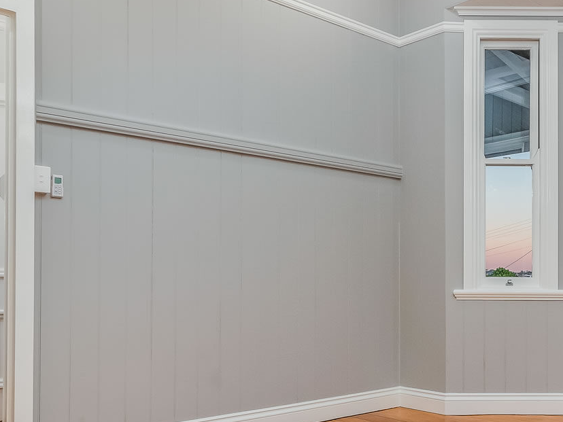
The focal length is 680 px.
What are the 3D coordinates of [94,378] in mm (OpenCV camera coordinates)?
(-837, 779, 3230)

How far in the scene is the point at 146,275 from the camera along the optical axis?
11.2 ft

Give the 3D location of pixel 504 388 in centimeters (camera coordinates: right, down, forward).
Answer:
(141, 112, 402)

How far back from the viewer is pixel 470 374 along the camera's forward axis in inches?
160

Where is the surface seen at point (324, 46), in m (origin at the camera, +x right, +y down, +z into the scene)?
(0.29, -1.00, 4.26)

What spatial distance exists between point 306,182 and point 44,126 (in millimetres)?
1469

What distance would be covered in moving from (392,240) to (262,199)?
1.07m

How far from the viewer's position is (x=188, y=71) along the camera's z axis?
3.66m

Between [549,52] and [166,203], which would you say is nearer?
[166,203]

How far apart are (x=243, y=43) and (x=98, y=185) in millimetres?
1163

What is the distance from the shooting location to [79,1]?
3.35 metres

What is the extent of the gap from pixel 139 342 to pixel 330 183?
1.51 m

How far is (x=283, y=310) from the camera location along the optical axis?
12.8ft

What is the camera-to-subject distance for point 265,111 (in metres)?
3.94

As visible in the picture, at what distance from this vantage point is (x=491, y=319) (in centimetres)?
408

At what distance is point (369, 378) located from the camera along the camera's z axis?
427cm

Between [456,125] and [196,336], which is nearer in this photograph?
[196,336]

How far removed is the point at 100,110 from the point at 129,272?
2.50ft

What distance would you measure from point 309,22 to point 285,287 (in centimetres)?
160

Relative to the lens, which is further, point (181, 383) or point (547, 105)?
point (547, 105)

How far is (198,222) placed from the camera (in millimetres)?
3617
